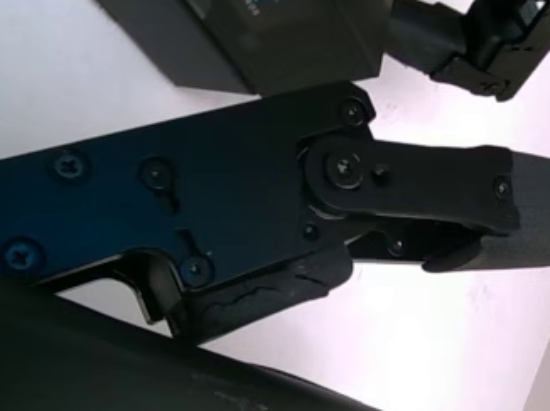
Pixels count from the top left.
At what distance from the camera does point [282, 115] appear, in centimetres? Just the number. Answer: 9
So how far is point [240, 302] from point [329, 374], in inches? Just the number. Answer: 11
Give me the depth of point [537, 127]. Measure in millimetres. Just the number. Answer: 533
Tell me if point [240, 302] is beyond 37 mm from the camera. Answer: yep
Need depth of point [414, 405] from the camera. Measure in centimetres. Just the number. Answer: 45
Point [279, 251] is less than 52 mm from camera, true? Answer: nope
